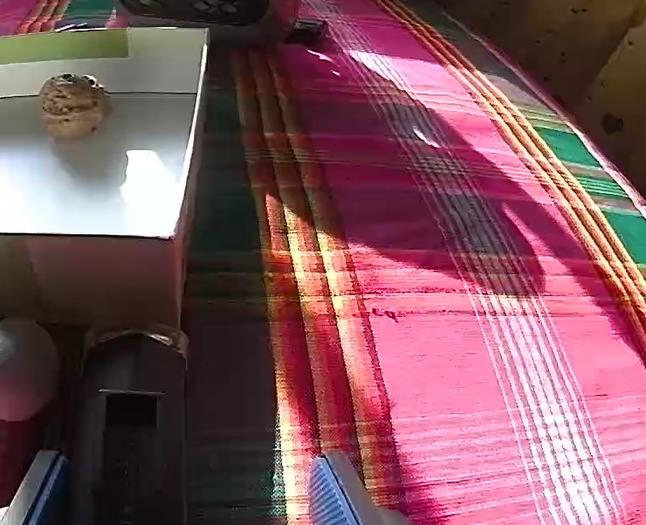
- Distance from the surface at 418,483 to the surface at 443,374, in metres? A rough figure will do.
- 0.04m
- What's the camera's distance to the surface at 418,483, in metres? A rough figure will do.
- 0.13m
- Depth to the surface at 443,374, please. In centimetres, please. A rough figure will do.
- 16cm
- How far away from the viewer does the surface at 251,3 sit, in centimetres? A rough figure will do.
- 27cm
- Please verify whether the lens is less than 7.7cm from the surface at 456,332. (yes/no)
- no
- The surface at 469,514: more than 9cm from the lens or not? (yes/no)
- yes
